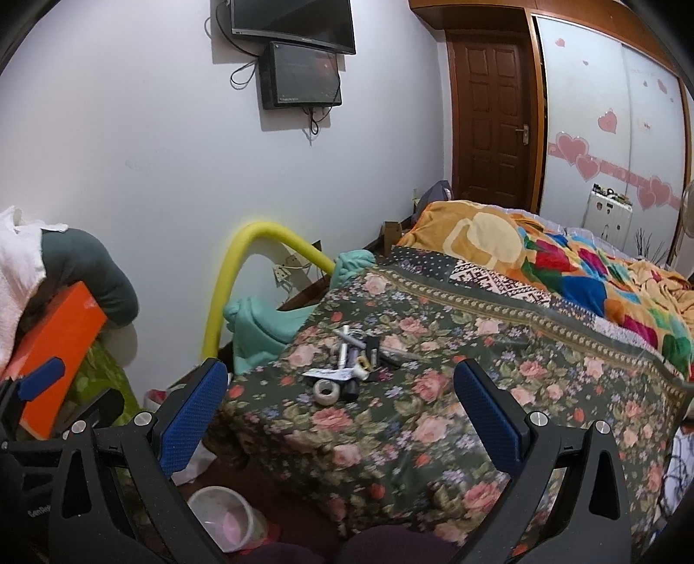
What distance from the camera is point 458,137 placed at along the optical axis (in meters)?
2.26

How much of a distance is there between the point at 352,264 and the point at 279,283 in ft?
1.50

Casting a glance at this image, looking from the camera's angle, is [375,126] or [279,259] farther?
[375,126]

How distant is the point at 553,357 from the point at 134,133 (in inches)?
47.07

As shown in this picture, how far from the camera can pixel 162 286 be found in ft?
2.52

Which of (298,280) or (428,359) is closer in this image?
(428,359)

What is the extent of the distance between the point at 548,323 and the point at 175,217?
1.06m

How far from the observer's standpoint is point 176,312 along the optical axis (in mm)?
835

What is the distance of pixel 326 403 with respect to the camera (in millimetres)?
372

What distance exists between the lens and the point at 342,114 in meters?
1.18

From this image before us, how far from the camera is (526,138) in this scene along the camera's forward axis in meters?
1.79

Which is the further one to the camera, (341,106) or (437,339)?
(341,106)

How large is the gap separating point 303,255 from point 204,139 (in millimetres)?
645

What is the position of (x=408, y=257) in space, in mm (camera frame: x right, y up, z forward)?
(180, 76, 673)

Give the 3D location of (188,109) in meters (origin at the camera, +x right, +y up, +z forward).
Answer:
(-0.489, 0.578, 0.627)

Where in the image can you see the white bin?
(226, 516)

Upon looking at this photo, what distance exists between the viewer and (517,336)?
437 mm

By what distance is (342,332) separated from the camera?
1.426 feet
